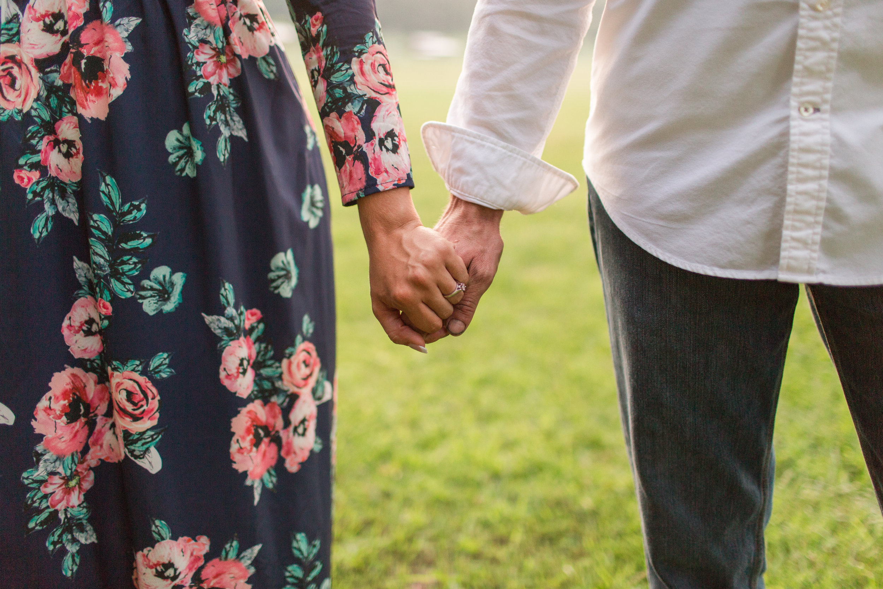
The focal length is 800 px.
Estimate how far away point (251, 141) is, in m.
0.735
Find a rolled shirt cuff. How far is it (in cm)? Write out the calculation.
Pixel: (493, 170)
Opposite edges: (424, 142), (563, 197)
Size in the image = sqrt((563 - 424)**2 + (197 - 142)**2) = 149 px
True size ~ 14.0 cm
Depth = focal length * true size / size in the image = 800 * 14.0 / 149 = 75.2 cm
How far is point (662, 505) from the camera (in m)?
0.756
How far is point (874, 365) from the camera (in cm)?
65.6
